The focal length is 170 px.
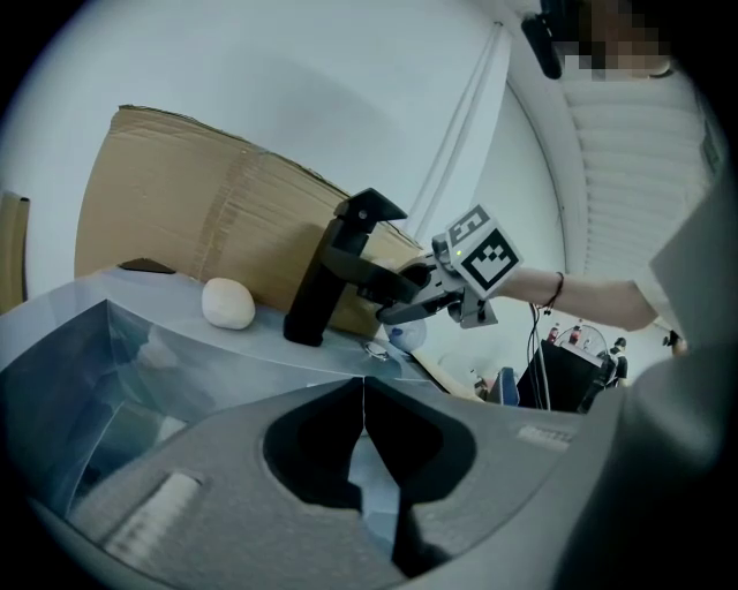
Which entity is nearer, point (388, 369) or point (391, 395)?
point (391, 395)

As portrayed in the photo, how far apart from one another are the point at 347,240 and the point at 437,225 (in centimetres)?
24.2

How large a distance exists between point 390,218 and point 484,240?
95 mm

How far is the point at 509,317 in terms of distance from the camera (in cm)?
118.0

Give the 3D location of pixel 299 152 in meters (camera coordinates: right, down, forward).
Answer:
(-0.106, -0.221, 0.217)

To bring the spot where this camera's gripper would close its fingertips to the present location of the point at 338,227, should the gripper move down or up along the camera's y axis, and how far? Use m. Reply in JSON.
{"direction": "up", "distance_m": 0.122}

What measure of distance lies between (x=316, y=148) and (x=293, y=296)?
24.1 cm

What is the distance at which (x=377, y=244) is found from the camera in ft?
0.90

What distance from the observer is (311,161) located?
0.755ft

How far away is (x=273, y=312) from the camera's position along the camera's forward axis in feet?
0.73

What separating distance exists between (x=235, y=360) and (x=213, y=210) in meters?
0.19

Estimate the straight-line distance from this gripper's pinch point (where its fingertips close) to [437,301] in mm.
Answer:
129

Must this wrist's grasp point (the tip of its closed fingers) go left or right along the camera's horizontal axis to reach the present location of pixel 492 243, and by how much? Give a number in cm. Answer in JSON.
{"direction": "right", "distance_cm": 11.6}

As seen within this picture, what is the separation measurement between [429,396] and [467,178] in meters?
0.45

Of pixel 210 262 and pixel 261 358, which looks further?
pixel 210 262

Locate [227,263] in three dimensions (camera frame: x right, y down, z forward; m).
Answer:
(-0.187, -0.041, 0.195)

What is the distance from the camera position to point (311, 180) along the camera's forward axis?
0.687ft

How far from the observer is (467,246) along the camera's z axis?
15.3 centimetres

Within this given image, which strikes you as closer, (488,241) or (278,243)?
(488,241)

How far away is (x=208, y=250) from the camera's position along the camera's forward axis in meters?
0.18

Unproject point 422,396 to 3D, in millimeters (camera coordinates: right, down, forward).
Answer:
(28, 53, 80)

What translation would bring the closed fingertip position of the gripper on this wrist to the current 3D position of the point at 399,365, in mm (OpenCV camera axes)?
(42, 60, 149)

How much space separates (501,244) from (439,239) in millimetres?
79

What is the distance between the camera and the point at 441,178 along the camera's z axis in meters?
0.32

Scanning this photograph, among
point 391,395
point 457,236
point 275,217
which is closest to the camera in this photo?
point 391,395

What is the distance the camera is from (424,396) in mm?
80

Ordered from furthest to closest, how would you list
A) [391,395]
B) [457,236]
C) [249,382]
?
1. [457,236]
2. [249,382]
3. [391,395]
